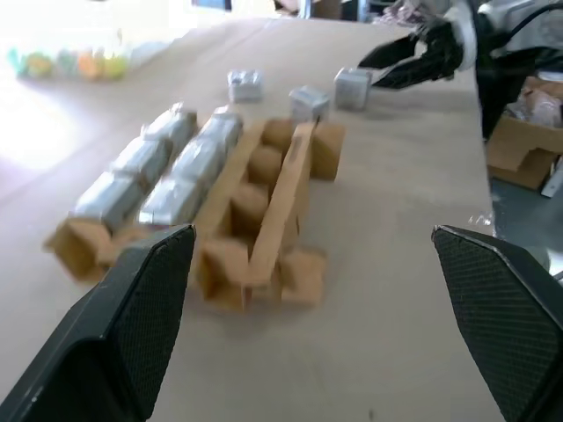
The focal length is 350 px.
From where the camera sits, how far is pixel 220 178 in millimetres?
249

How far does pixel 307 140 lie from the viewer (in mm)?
285

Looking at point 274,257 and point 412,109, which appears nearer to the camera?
point 274,257

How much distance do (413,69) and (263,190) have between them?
26.6 centimetres

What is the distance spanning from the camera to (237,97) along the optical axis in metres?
0.417

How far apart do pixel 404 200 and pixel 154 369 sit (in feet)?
0.803

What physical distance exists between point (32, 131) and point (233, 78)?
226 mm

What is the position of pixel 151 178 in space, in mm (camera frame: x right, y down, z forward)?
(-92, -24, 246)

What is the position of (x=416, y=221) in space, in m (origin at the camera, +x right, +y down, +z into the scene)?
(0.101, 0.007, 0.258)

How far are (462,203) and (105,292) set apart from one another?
10.85 inches

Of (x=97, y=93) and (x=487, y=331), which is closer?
(x=487, y=331)

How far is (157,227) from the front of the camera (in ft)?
0.664

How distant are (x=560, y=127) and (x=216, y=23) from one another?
1314 millimetres

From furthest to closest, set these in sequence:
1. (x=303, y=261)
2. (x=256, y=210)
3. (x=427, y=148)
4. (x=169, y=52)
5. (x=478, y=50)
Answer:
(x=169, y=52) > (x=478, y=50) > (x=427, y=148) > (x=256, y=210) > (x=303, y=261)

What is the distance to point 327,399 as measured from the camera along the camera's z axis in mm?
162

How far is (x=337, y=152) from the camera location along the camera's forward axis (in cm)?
29.0

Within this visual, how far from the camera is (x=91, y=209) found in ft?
0.669

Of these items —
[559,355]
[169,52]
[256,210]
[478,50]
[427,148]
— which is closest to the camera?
[559,355]

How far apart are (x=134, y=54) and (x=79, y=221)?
0.357m

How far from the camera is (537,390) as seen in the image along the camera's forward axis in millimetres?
62

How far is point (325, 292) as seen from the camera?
0.689 ft

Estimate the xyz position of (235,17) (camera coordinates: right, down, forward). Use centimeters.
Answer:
(-9.6, -41.1, 72.2)
